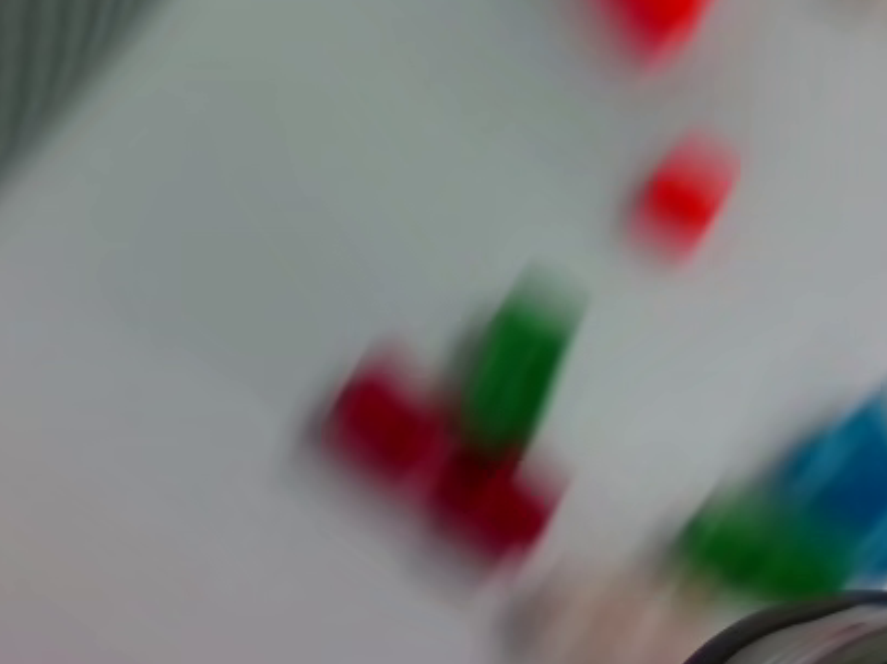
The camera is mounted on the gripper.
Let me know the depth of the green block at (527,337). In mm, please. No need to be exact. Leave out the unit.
284
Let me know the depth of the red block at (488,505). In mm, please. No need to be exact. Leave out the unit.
267
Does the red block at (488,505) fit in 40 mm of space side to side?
yes
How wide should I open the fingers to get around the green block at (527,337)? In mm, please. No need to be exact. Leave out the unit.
16
